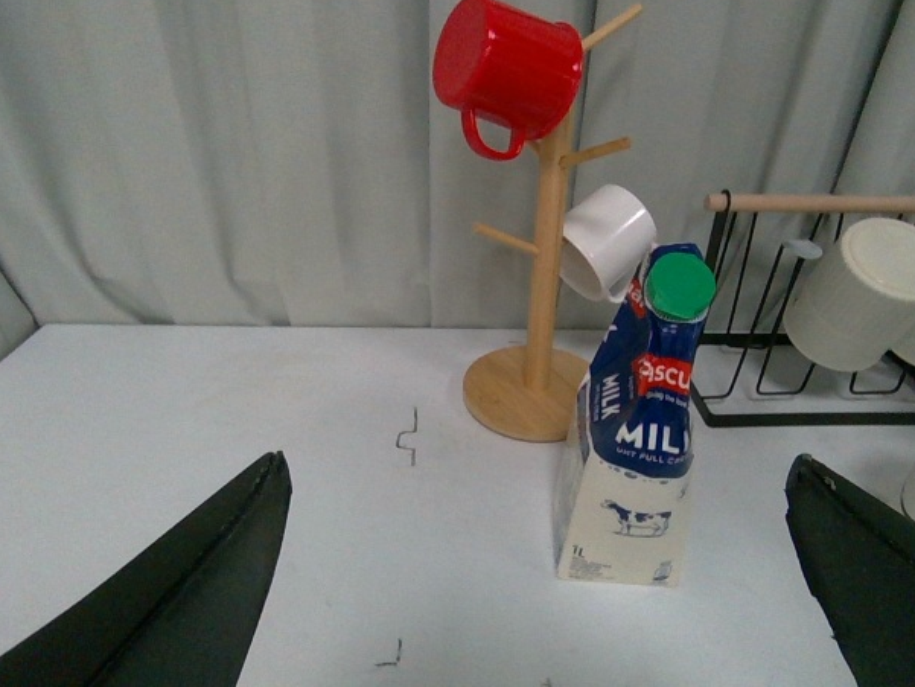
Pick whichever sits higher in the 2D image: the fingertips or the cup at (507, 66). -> In the 2D image, the cup at (507, 66) appears higher than the fingertips.
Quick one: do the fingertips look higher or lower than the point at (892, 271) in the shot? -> The fingertips are lower in the shot.
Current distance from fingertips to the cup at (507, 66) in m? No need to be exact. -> Around 0.29 metres, I'd say.
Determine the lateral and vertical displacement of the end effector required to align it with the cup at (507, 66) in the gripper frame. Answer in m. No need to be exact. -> Move the gripper 0.01 metres right and 0.03 metres up.
